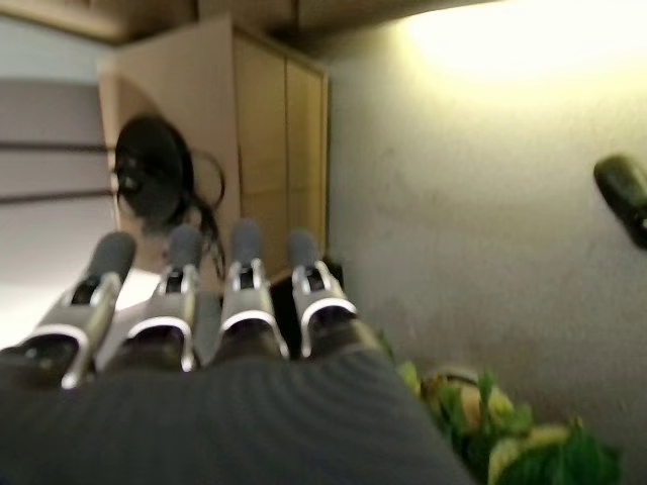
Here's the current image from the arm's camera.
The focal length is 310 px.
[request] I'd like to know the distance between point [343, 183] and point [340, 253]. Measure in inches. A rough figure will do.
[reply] Straight line: 5 in.
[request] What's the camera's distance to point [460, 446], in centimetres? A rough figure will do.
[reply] About 47 cm.
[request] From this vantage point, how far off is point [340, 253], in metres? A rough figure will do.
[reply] The camera is 0.63 m from point [340, 253].
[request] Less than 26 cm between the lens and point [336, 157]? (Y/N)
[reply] N
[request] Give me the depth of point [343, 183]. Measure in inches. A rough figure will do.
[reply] 24 in.
